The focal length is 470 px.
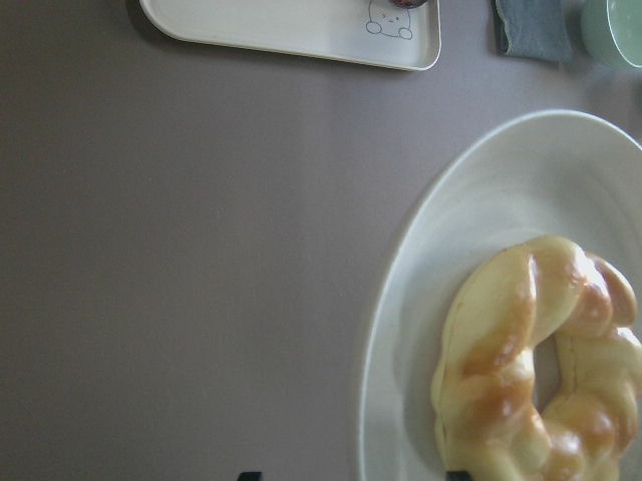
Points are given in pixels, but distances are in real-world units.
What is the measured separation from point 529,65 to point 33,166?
22.06 inches

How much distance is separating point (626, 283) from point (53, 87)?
364 millimetres

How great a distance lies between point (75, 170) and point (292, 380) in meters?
0.248

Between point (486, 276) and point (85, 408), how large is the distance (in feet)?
0.997

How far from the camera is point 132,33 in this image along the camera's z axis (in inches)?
13.91

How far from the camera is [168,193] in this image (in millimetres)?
367

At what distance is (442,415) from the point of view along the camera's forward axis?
0.167 metres

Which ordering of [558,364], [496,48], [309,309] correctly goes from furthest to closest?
[496,48]
[309,309]
[558,364]

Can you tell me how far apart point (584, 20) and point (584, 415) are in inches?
24.34

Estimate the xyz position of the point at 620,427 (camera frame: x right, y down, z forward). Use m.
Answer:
(0.115, 0.071, 0.178)

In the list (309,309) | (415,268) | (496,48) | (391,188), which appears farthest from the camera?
(496,48)

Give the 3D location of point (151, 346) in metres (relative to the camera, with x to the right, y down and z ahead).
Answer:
(-0.131, 0.080, 0.361)

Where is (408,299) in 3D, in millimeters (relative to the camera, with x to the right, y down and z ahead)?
(31, 20, 164)

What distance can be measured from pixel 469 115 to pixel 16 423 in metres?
0.515

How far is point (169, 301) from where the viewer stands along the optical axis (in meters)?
0.368

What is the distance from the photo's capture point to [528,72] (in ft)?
1.929

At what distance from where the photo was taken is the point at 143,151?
0.358 metres

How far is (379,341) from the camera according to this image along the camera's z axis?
15.2 centimetres

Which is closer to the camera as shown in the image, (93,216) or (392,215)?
(93,216)

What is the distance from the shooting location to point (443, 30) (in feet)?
1.693

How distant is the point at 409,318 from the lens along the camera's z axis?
0.162 metres

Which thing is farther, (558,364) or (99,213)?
(99,213)

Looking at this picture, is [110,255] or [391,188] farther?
[391,188]
